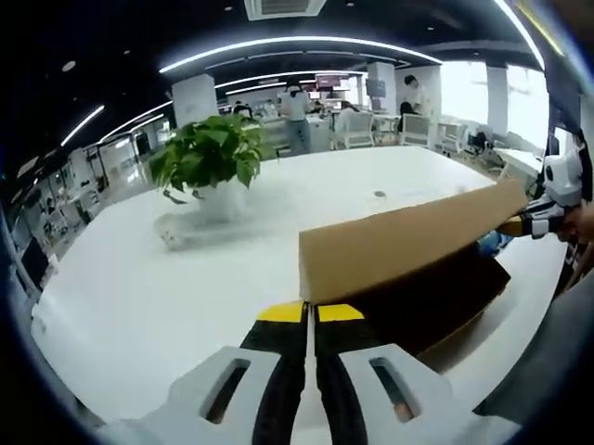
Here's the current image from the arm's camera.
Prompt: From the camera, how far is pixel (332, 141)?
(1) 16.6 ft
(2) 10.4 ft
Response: 2

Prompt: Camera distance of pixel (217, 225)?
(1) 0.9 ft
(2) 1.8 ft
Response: 2

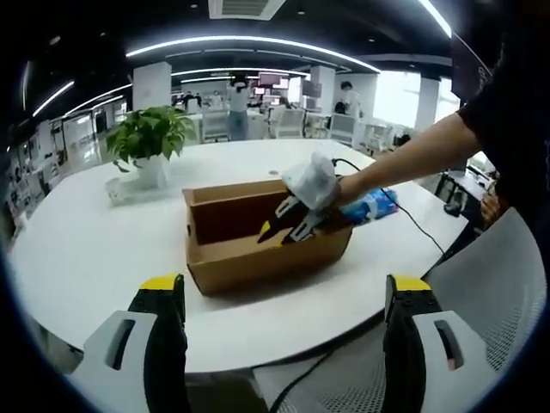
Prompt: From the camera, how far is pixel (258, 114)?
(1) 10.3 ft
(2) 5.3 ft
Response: 1

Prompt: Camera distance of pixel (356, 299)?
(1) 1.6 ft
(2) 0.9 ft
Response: 2

